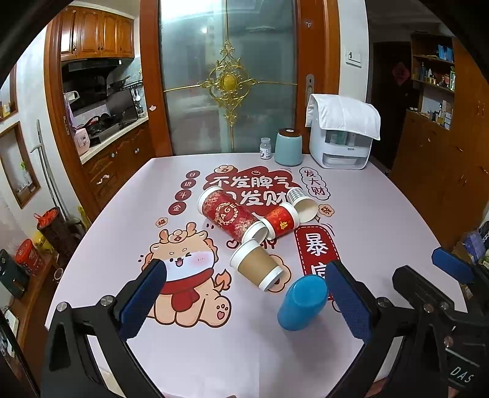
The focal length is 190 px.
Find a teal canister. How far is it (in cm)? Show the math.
Pixel: (288, 147)
Opposite edges: (274, 147), (302, 147)
Size in pixels = 302 - 274 = 28 px
Real size ≈ 10.8 cm
Depth = focal length * real size / size in pixels = 190 * 10.8 / 28 = 73.3 cm
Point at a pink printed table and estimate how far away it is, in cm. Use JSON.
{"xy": [381, 214], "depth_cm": 48.7}
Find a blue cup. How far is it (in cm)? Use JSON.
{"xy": [302, 302], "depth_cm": 21.8}
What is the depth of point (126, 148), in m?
1.591
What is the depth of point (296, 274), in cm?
35.8
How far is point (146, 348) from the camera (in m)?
0.230
